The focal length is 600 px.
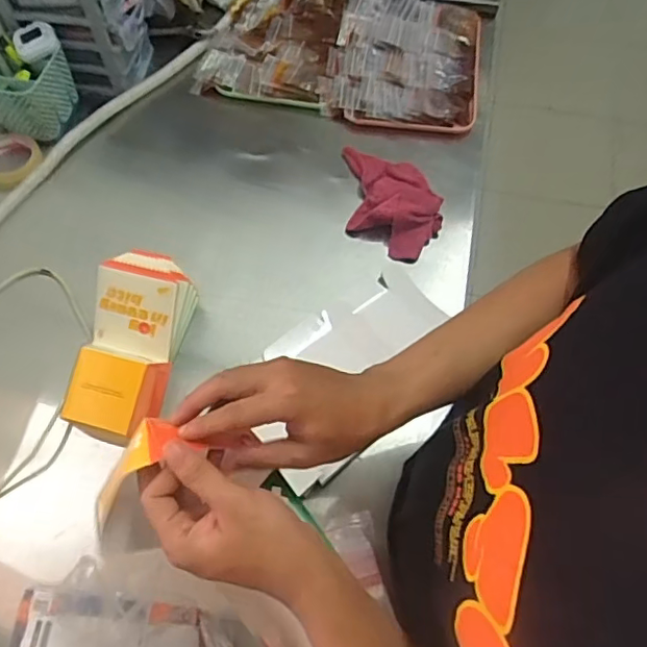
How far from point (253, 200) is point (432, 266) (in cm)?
29.3

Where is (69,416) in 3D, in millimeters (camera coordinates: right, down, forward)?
(-311, 113, 716)

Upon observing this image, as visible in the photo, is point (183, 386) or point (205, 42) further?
point (205, 42)

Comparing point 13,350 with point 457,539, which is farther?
point 13,350

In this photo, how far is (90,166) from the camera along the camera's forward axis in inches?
38.74

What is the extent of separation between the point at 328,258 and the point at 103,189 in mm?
418

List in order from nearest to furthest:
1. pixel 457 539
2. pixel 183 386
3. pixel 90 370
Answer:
1. pixel 457 539
2. pixel 90 370
3. pixel 183 386

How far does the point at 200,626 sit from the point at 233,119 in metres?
0.793

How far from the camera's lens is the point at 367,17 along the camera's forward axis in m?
1.041

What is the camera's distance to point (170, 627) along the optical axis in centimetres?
56.6

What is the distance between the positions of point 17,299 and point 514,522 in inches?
33.91

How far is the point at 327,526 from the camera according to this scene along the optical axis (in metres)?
0.697

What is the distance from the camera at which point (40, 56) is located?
93.7 cm

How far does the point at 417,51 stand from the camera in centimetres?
100.9

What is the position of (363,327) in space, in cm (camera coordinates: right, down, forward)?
(5.3, 0.5, 81.7)

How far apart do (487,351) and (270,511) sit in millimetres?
202

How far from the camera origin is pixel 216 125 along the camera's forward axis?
3.379 ft

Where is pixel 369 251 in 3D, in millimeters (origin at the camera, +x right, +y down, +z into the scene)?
(68, -108, 895)

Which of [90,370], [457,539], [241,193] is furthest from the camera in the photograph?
[241,193]

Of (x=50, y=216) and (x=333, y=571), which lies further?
(x=50, y=216)

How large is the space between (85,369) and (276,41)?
69.3 centimetres

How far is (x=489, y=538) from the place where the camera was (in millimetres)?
323

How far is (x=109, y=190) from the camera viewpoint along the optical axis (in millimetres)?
999
